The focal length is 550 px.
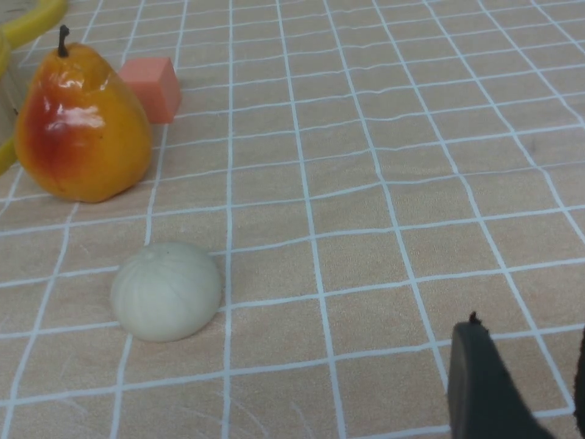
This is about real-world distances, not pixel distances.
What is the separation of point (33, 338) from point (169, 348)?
7.1 centimetres

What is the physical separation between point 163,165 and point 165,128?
0.049 m

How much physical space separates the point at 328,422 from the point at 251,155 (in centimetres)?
20.4

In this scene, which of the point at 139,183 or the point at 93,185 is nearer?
the point at 93,185

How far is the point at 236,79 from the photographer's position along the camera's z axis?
469mm

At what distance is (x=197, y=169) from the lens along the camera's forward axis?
1.235 ft

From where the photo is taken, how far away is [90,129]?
322 millimetres

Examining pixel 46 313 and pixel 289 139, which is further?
pixel 289 139

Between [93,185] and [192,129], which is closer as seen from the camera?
[93,185]

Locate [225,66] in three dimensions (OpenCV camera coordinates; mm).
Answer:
(-58, -133, 488)

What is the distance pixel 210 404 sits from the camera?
24.3cm

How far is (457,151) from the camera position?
0.361 metres

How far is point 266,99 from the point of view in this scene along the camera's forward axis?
0.440 metres

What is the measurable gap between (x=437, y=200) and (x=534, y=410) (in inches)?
5.39

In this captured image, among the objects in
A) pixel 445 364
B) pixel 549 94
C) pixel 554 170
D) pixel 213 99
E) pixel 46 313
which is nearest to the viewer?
pixel 445 364

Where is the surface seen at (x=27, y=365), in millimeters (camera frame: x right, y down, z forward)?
(-126, 70, 269)

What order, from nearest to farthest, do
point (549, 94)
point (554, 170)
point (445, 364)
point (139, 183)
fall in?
point (445, 364), point (554, 170), point (139, 183), point (549, 94)

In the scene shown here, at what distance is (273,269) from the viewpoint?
29.9cm

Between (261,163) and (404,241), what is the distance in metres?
0.120

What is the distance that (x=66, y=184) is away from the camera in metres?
0.336

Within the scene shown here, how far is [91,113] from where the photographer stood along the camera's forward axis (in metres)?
0.321

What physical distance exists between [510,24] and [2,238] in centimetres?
43.8

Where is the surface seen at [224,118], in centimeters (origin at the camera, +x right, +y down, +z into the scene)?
(-5.1, -7.7, 42.4)
